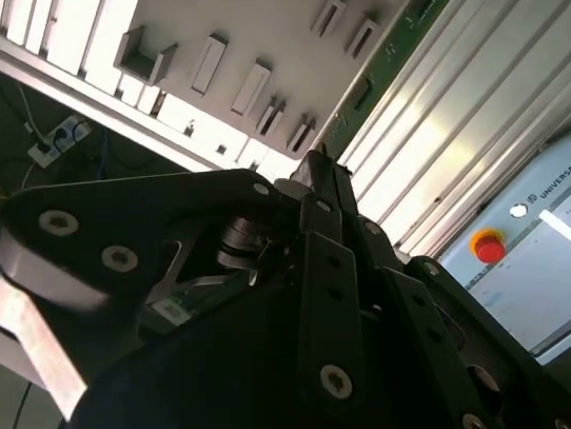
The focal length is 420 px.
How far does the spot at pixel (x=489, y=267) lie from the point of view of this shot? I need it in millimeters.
It's about 476 millimeters away.
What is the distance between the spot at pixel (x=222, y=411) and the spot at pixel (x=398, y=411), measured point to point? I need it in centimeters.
3.4 centimeters
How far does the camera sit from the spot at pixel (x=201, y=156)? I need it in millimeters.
About 465 millimeters from the camera.
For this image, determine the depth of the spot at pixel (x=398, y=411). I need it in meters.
Its depth is about 0.076 meters.
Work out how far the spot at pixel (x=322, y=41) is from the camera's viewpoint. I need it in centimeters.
About 38.2 centimeters from the camera.
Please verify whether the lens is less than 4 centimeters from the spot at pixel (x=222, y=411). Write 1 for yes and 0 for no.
0
